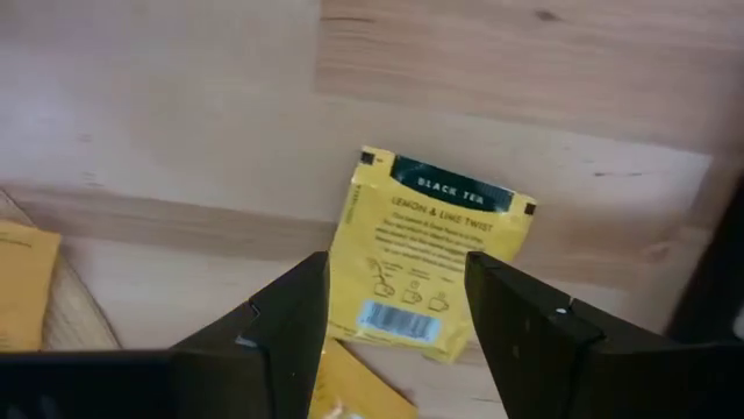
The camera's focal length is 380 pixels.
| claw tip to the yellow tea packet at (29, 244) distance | 13 centimetres. |
